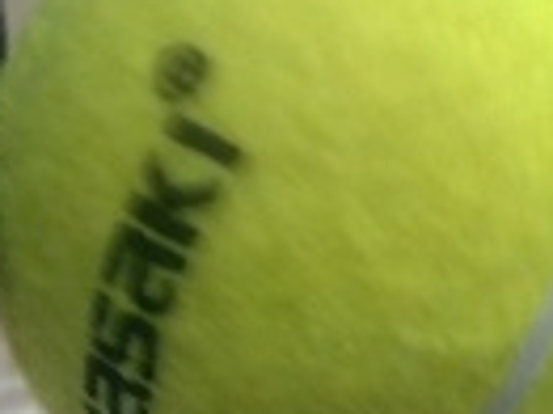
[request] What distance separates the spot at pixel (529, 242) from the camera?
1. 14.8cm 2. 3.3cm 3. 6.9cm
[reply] 3. 6.9cm
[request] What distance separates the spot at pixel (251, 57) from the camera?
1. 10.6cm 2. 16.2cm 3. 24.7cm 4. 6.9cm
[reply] 4. 6.9cm
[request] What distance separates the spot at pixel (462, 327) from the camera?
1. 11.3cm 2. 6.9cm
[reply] 2. 6.9cm
